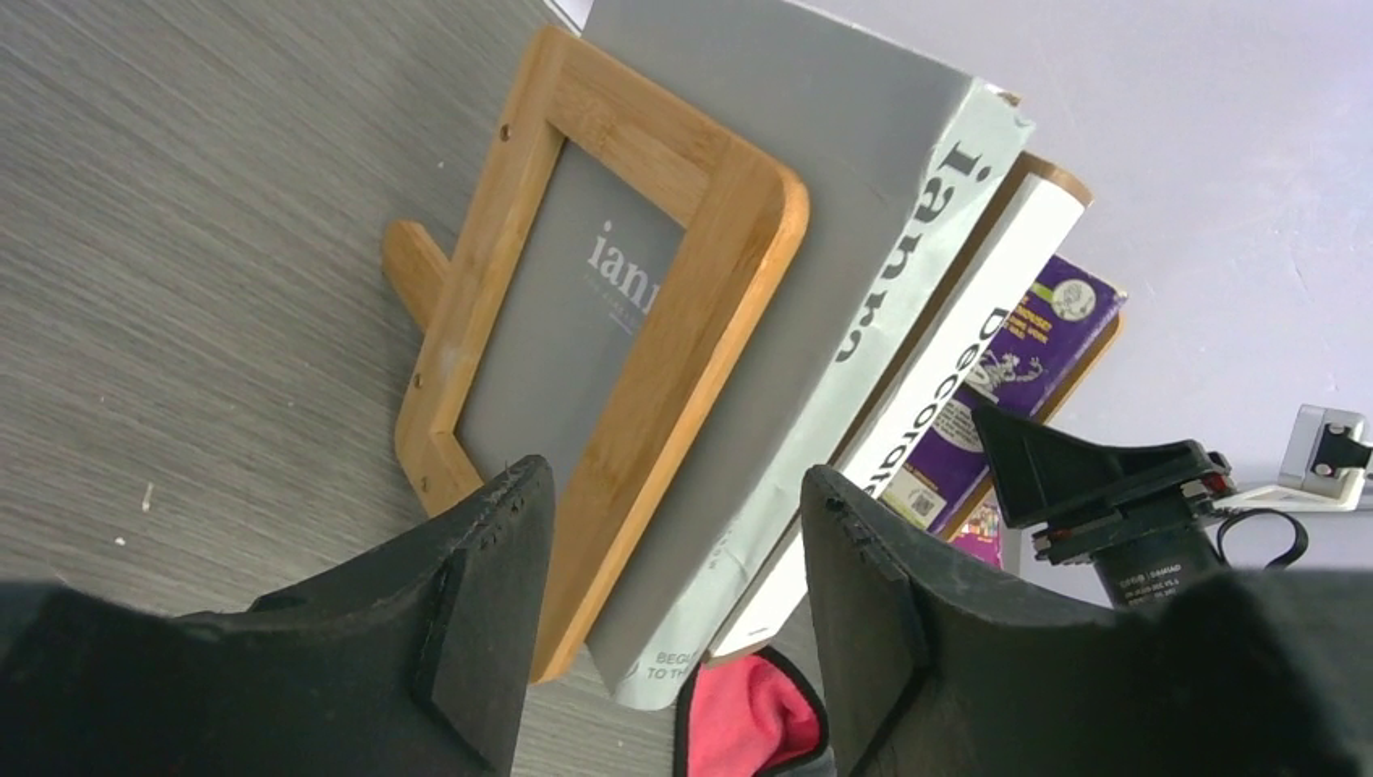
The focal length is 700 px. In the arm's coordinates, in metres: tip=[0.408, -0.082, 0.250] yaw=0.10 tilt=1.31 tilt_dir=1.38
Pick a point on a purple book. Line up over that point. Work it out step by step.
Purple book: at (1071, 303)
Going straight down, the gripper lands at: (288, 544)
Gap right in the picture ≈ 0.310 m
Gap up in the picture ≈ 0.141 m
Picture right, in the arm's axes = (cos(yaw), sin(yaw)) = (cos(0.10), sin(0.10)) = (0.995, 0.100)
Picture up, in the arm's axes = (-sin(yaw), cos(yaw)) = (-0.100, 0.995)
Move = gap right × picture right + gap up × picture up = 0.310 × (0.995, 0.100) + 0.141 × (-0.100, 0.995) = (0.294, 0.171) m
New position = tip + move = (0.408, -0.082) + (0.294, 0.171) = (0.702, 0.089) m
Distance to move = √(0.294² + 0.171²) = 0.340 m
Lined up to begin with (within 0.02 m)? 0.340 ≥ 0.02, so no
